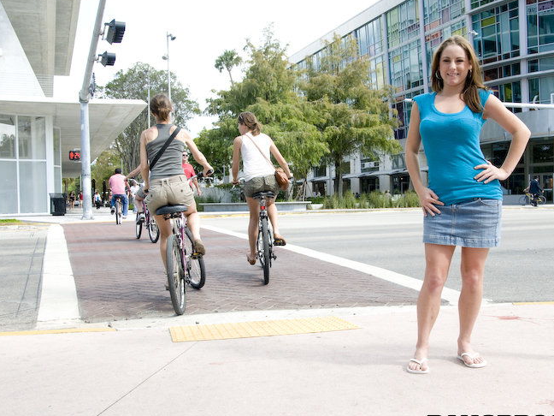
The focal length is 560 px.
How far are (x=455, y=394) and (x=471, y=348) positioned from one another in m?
0.55

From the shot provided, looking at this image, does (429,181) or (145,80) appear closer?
(429,181)

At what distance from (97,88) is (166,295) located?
165 feet

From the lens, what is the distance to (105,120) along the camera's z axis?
2895 cm

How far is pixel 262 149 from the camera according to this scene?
6324mm

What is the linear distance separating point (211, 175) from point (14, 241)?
8.36 metres

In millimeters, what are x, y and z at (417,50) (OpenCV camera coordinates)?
(11922, -13294, 47109)

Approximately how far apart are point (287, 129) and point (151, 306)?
28286mm

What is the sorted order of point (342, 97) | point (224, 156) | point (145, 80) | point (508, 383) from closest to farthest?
point (508, 383), point (224, 156), point (342, 97), point (145, 80)

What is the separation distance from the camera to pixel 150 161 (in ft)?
16.7

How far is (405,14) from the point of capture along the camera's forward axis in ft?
160

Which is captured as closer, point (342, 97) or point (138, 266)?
point (138, 266)

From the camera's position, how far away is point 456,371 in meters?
3.07

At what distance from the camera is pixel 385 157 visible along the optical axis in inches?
2008

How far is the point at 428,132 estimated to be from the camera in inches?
122

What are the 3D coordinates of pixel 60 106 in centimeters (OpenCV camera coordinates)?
(-961, -449, 2511)

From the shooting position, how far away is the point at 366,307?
4984 millimetres

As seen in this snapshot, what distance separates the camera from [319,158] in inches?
1399

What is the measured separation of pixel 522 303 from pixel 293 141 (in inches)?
1073

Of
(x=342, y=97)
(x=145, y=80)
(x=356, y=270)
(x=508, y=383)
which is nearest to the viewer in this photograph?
(x=508, y=383)

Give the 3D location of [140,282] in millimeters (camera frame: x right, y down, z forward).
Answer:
(-1592, 874, 6559)

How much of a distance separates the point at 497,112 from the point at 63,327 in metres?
3.61

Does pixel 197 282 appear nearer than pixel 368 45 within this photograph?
Yes
